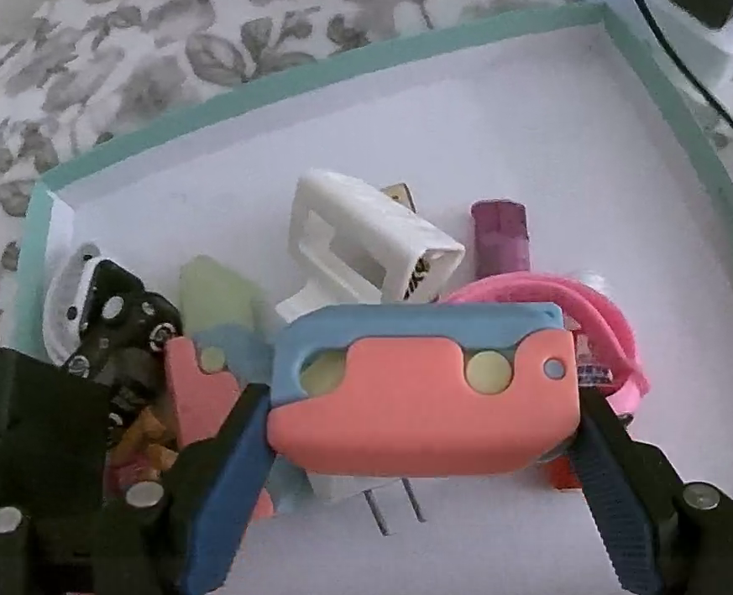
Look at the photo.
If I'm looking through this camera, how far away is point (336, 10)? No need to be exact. around 26 centimetres
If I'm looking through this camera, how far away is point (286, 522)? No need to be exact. around 17 centimetres
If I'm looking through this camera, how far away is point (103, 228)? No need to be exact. around 23 centimetres
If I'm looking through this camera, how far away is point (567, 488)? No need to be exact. around 16 centimetres
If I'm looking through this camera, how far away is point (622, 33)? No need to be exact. around 19 centimetres
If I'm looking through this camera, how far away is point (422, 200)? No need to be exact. around 20 centimetres
